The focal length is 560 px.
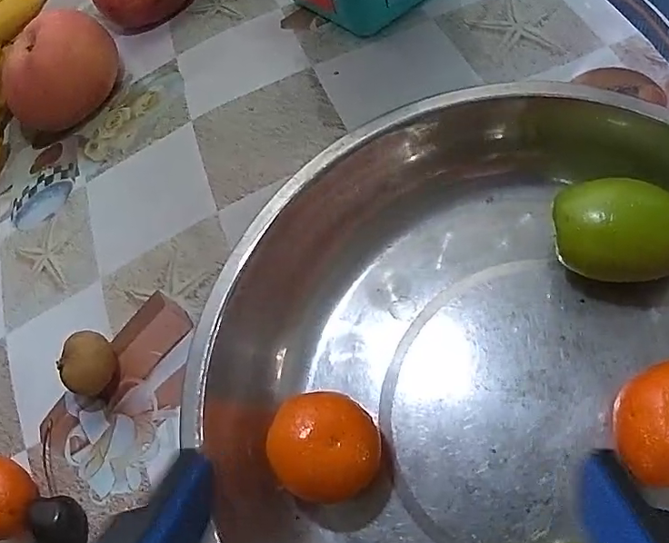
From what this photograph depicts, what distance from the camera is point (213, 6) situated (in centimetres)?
32.1

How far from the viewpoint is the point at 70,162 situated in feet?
0.959

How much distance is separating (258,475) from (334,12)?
0.727 feet

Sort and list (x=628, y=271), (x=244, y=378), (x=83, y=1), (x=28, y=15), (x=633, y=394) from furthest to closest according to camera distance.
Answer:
(x=83, y=1) → (x=28, y=15) → (x=244, y=378) → (x=628, y=271) → (x=633, y=394)

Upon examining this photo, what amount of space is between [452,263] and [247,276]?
7.7 cm

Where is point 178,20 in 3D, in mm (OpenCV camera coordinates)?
(-103, -162, 325)

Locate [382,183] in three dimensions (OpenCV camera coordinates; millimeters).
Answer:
(18, -34, 211)

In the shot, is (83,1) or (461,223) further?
(83,1)

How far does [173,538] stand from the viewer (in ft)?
0.300

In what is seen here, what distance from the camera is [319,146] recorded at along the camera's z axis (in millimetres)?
247

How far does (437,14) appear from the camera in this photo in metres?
0.267

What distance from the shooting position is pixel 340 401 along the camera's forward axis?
0.572ft

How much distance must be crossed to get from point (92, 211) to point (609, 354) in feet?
0.819

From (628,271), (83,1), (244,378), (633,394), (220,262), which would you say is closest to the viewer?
(633,394)

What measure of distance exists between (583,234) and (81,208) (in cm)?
24.1

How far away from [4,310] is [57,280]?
4.0cm

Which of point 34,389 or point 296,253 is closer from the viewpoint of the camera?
point 296,253

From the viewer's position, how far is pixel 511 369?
189 mm

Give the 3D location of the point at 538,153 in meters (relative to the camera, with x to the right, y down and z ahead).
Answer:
(0.079, -0.047, 0.205)

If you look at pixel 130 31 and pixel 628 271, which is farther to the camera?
pixel 130 31

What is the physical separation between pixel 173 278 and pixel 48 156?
0.142 metres

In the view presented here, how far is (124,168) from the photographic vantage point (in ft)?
0.906

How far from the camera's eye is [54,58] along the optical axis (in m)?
0.262
